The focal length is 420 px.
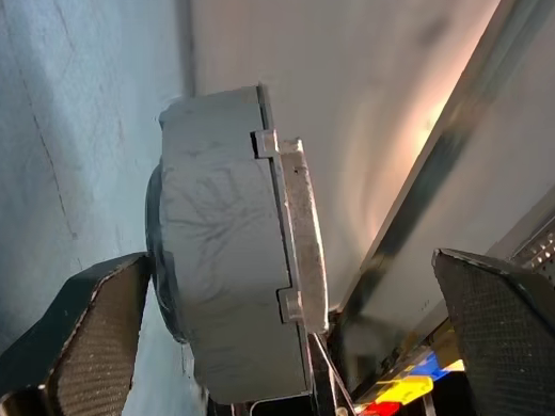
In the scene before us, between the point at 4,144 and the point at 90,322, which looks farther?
the point at 4,144

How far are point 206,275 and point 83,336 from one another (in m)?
0.031

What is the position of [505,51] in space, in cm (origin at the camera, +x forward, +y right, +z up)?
(60.8, 32.2, 22.2)

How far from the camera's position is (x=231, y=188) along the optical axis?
9.6 cm

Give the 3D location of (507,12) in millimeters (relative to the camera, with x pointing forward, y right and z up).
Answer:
(584, 312, 266)

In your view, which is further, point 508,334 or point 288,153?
point 288,153

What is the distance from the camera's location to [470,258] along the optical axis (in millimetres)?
90

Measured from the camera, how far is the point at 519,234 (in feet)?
2.188

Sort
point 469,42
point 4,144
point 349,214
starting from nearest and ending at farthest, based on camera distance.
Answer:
point 4,144 < point 469,42 < point 349,214

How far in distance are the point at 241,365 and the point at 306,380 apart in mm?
18

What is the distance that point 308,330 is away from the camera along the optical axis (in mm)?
104

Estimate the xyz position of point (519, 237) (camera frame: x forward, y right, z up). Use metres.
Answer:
(0.668, 0.381, -0.047)

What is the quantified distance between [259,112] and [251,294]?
0.046m

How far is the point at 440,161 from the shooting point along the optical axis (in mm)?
802

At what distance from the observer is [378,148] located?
0.811 meters

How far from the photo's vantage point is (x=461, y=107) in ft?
2.360

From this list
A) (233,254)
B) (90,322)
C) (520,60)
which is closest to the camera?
(90,322)

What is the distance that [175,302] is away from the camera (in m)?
0.095

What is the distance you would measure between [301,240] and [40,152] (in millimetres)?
102

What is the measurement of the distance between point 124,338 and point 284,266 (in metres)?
0.038

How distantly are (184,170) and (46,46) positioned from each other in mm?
88

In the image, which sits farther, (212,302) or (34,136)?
(34,136)

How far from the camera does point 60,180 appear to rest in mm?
160
